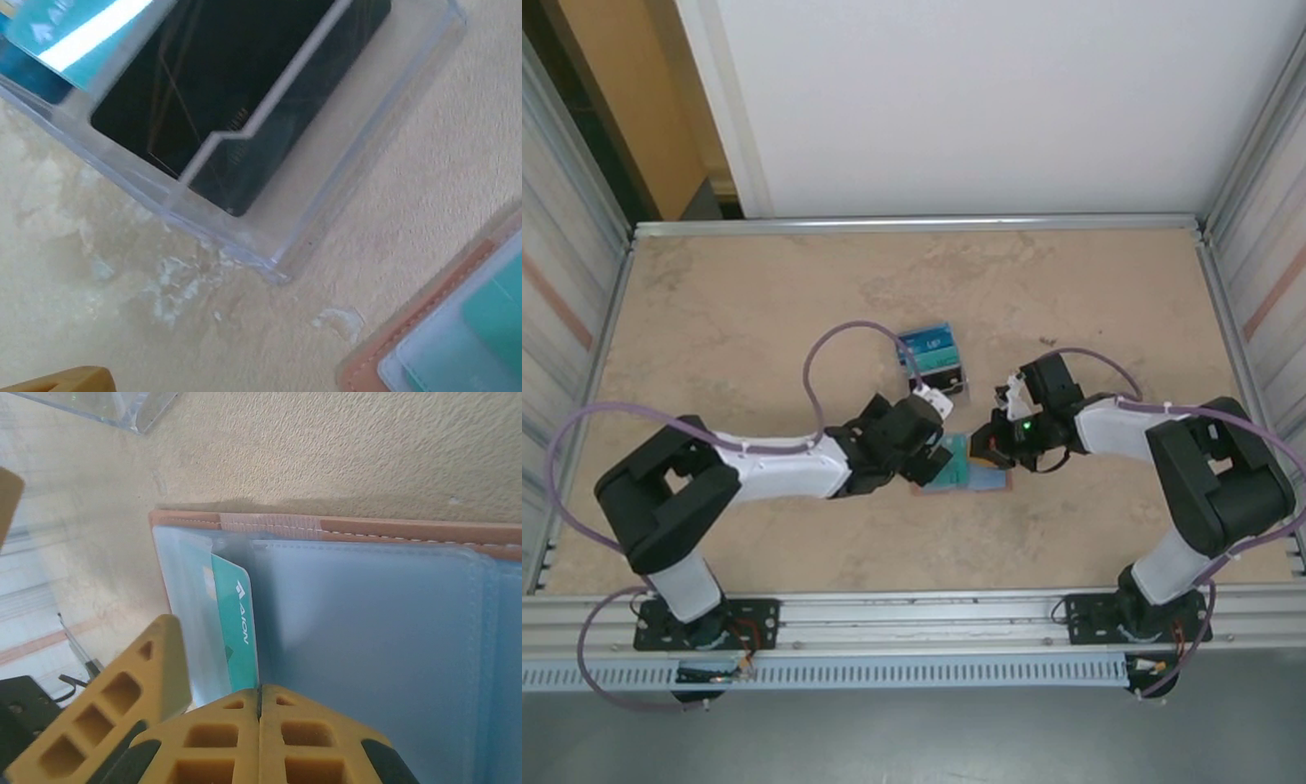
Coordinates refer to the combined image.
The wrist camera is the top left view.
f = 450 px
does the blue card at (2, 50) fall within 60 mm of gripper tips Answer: No
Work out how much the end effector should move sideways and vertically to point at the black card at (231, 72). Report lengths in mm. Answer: 27 mm to the left, 55 mm up
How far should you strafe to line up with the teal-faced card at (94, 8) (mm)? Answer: 63 mm to the left
